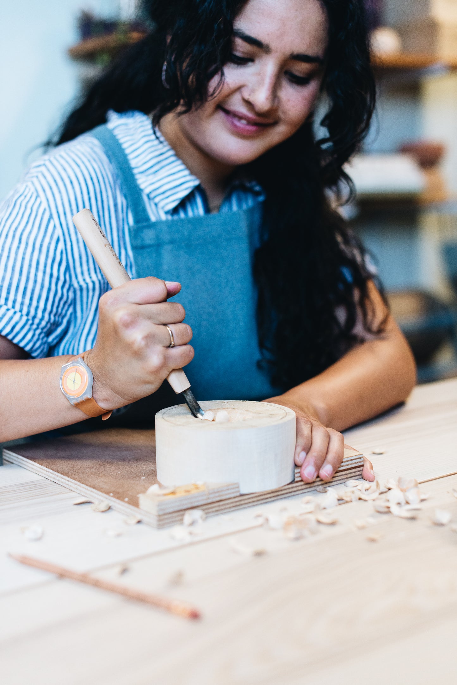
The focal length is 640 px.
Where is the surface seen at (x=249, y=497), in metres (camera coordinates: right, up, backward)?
(0.02, -0.16, -0.65)

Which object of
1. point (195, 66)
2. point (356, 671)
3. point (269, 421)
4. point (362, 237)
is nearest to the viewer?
point (356, 671)

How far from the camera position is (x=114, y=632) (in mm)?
436

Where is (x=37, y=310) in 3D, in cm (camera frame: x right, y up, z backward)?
(-27, 4, -91)

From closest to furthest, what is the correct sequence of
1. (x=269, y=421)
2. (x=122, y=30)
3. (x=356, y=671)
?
(x=356, y=671), (x=269, y=421), (x=122, y=30)

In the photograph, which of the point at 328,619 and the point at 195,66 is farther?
the point at 195,66

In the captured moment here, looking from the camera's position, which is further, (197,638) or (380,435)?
(380,435)

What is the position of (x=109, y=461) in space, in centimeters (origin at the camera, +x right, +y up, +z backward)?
(-14, -14, -78)

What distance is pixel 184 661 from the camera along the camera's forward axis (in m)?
0.41

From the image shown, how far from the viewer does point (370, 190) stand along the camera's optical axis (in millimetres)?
2713

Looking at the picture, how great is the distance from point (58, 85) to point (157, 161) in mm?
1793

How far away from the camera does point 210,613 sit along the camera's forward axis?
456 millimetres

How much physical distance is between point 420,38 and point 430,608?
110 inches

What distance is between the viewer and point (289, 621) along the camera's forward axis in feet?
1.47

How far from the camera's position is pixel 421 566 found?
1.72ft

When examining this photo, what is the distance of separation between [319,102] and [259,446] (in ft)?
2.44

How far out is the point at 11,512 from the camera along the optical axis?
2.12ft

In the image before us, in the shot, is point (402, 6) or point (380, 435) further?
point (402, 6)

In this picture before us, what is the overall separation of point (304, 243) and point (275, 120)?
0.86 feet

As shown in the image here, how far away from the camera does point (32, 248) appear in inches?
35.4

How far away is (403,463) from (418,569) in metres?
0.28

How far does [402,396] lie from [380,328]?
0.15 meters

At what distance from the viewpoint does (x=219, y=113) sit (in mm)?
998
